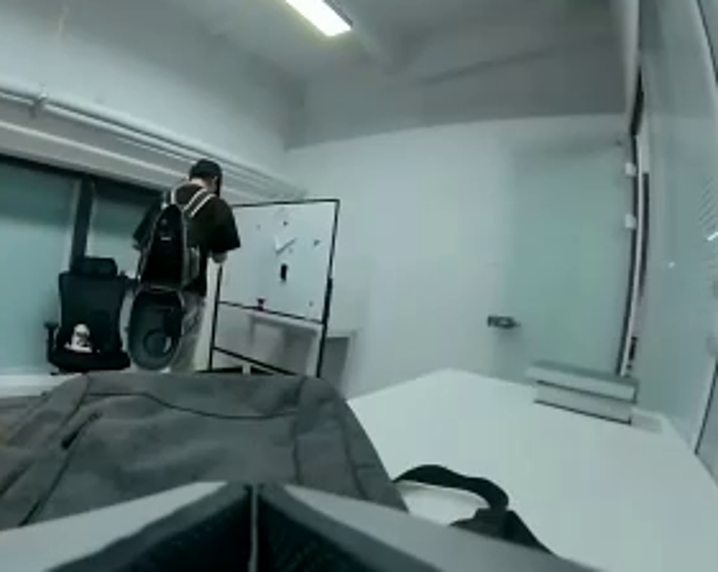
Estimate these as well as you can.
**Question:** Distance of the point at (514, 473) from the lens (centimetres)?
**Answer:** ~46.5 centimetres

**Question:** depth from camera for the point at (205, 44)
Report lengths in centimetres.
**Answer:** ~310.1 centimetres

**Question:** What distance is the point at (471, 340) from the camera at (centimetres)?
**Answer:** ~292.4 centimetres

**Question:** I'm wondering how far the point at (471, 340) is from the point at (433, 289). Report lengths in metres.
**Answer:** ~0.494 metres

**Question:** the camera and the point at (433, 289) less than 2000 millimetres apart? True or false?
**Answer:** false

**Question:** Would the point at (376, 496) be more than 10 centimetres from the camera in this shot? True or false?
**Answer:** true

